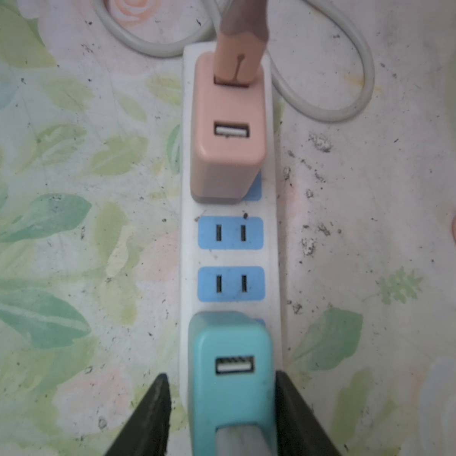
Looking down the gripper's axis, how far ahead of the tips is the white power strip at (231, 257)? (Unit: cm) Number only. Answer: 5.0
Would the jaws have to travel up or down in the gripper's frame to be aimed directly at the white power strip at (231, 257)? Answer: up
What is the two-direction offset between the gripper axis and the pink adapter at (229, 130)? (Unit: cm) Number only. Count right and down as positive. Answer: [0.4, -7.9]
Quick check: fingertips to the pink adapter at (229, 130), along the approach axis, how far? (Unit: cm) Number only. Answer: 3.6
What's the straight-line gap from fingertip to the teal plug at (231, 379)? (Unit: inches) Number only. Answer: 0.6
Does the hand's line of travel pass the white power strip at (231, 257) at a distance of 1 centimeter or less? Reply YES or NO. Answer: NO
